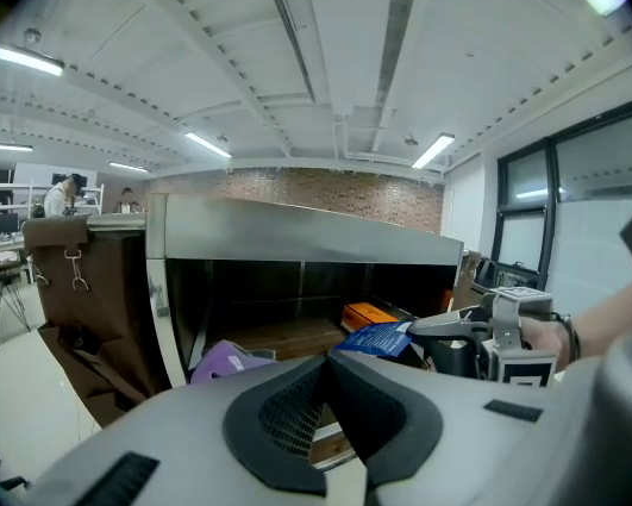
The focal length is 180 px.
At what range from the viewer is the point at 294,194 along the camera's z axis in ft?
12.252

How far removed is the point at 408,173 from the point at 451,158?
0.928 meters

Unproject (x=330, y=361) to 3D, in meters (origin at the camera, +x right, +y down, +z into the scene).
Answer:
(0.008, 0.063, 0.093)

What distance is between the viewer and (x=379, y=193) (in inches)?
139.97

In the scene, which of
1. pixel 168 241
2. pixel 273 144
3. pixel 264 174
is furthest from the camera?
pixel 264 174

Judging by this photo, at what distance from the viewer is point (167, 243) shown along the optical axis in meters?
0.182

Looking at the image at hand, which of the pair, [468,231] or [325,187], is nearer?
[468,231]

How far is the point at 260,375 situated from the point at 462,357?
221mm

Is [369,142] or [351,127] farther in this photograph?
[369,142]

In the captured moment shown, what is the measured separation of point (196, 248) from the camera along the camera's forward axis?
0.649 feet

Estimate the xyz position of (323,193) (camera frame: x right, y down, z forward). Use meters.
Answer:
(0.145, -1.252, 3.679)

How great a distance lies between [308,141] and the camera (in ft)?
10.683

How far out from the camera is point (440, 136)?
5.857 ft

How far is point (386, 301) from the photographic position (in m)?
0.774

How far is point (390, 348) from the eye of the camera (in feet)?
0.651

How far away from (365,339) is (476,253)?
2.178ft

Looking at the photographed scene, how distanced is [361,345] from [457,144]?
3.788 metres

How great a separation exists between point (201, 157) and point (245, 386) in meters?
5.156

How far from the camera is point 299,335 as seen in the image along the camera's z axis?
0.448 m

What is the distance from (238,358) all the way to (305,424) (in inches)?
10.64

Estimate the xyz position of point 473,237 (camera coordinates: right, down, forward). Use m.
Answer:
(2.634, -0.306, 2.424)

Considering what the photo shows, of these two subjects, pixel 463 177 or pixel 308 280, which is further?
pixel 463 177

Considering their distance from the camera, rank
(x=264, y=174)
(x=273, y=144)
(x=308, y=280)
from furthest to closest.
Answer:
(x=264, y=174) > (x=273, y=144) > (x=308, y=280)
